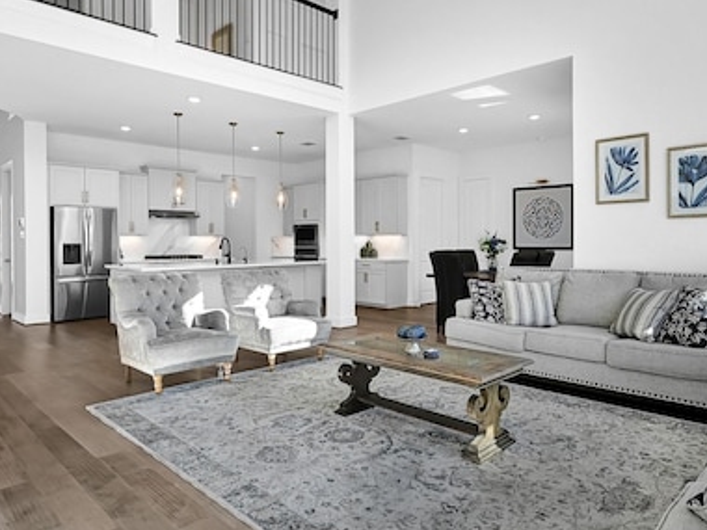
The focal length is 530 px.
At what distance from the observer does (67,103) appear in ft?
20.7

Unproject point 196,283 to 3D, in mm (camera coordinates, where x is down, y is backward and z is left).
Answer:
(159, -4931, 1426)

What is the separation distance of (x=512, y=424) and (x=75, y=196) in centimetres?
723

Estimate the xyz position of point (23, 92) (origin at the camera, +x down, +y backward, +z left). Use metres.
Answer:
(-1.90, -5.85, 3.58)

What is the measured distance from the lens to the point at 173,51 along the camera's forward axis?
5200 millimetres

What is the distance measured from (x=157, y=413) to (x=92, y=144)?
20.5ft

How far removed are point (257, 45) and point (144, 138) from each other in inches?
108

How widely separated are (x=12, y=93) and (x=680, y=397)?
6.98m

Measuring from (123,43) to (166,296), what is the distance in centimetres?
236

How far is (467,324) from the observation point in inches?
186

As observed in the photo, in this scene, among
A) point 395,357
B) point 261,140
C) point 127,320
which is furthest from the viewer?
point 261,140

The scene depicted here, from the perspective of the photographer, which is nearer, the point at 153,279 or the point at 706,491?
the point at 706,491

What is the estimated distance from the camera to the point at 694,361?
3.42 m

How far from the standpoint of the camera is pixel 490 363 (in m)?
3.12

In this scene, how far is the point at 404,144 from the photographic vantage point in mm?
8712

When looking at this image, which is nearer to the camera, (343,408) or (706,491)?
(706,491)

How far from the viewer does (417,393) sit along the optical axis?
13.2ft

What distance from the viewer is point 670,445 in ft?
9.87

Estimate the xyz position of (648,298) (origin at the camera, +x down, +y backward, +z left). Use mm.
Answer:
(248, -3983, -2247)

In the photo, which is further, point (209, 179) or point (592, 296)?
point (209, 179)

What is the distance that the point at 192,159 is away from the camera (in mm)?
9518

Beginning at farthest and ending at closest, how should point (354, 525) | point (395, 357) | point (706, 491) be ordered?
point (395, 357), point (354, 525), point (706, 491)

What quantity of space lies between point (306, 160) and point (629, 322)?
773cm
